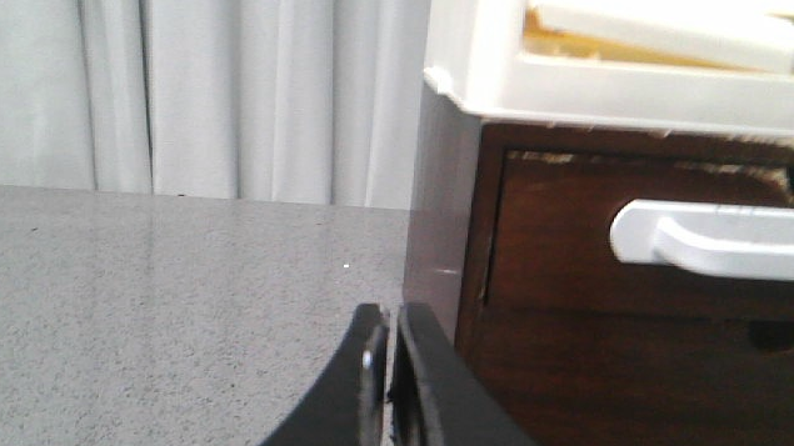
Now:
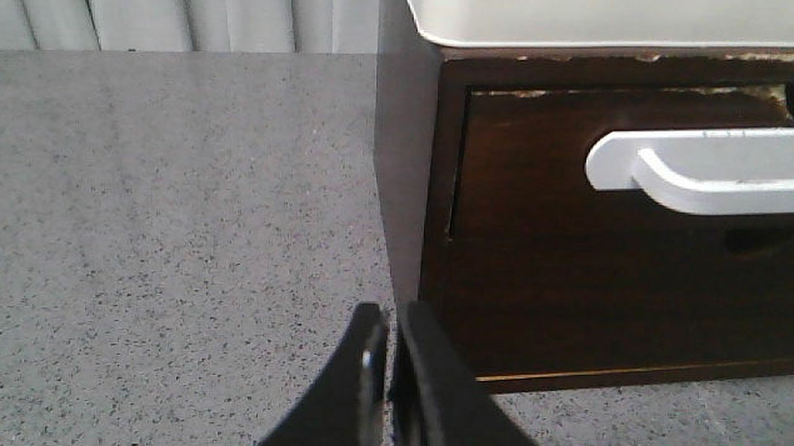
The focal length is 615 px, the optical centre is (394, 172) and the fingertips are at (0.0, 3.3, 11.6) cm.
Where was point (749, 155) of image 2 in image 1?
[760, 233]
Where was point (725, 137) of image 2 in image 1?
[735, 214]
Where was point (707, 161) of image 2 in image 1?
[721, 232]
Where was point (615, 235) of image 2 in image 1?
[643, 315]
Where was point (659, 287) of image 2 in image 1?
[690, 383]
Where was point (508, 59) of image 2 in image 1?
[539, 126]
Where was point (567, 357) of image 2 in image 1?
out of view
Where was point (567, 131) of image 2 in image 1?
[593, 198]
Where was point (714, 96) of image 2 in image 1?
[721, 176]
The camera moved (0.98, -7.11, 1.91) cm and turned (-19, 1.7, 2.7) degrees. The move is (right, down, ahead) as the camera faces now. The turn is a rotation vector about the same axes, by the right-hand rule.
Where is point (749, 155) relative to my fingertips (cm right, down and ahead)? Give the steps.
In image 1: (760, 233)
Lens distortion: small
Without the rotation = (760, 233) rotated by (19, -1.7, -2.7) degrees = (743, 10)
Disparity in y = 10 − 155 = -145 px
Pixels from centre = 10 − 172 = -162 px
Depth = (focal length × move down − pixels from centre × move ahead) ÷ disparity = (615 × (-7.11) − (-162) × 1.91) ÷ (-145) = (-4372.65 − (-309.42)) ÷ (-145) = -4063.23 ÷ (-145) = 28.0 cm
Right of the camera ≈ 16.0 cm
Down from the camera ≈ -0.8 cm
From the fingertips = (right, down, depth) − fingertips = (16.0, -0.8, 28.0) − (0.0, 3.3, 11.6) = (16.0, -4.1, 16.4) cm
Between the fingers? no
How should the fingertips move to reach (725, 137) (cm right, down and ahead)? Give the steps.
In image 1: (735, 214)
Lens distortion: small
Without the rotation = (735, 214) rotated by (19, -1.7, -2.7) degrees = (720, -9)
Disparity in y = -9 − 137 = -146 px
Pixels from centre = -9 − 172 = -181 px
Depth = (focal length × move down − pixels from centre × move ahead) ÷ disparity = (615 × (-7.11) − (-181) × 1.91) ÷ (-146) = (-4372.65 − (-345.71)) ÷ (-146) = -4026.94 ÷ (-146) = 27.6 cm
Right of the camera ≈ 14.7 cm
Down from the camera ≈ -1.6 cm
From the fingertips = (right, down, depth) − fingertips = (14.7, -1.6, 27.6) − (0.0, 3.3, 11.6) = (14.7, -4.9, 16.0) cm
Between the fingers? no
